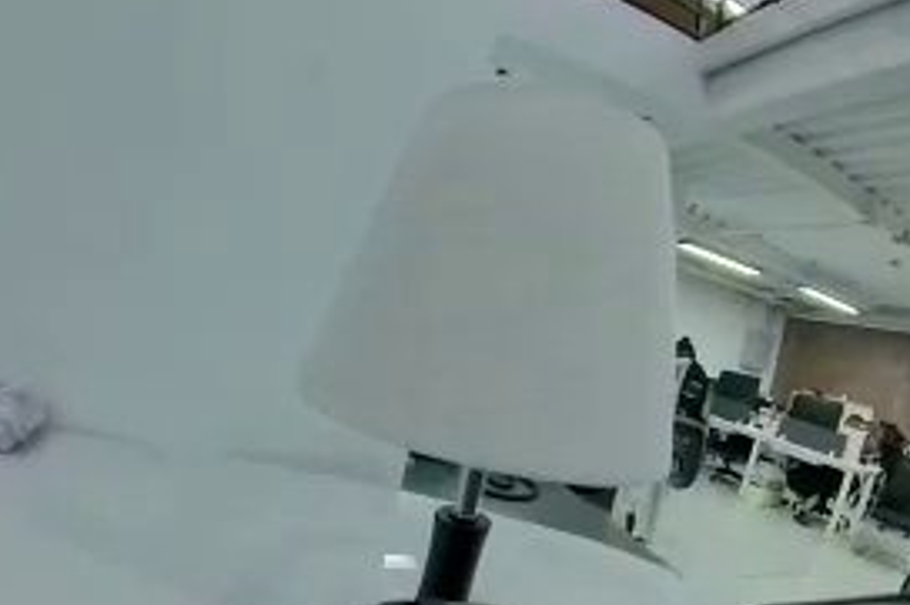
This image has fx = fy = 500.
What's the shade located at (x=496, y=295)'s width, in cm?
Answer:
15
